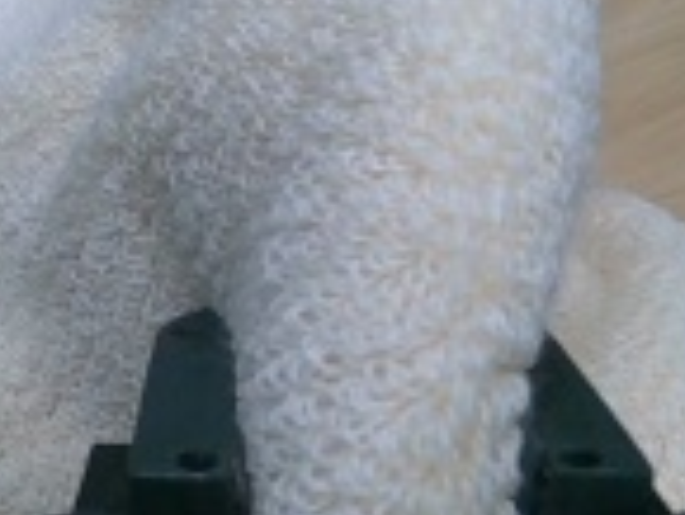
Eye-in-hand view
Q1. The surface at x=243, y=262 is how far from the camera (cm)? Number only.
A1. 9.8

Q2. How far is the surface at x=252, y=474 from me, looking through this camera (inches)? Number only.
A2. 3.3

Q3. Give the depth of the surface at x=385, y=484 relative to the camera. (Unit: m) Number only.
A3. 0.081

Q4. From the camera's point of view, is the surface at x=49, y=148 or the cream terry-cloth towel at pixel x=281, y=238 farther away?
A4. surface at x=49, y=148

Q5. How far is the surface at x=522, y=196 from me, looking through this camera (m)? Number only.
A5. 0.092

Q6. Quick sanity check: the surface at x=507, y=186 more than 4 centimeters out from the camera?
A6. Yes.

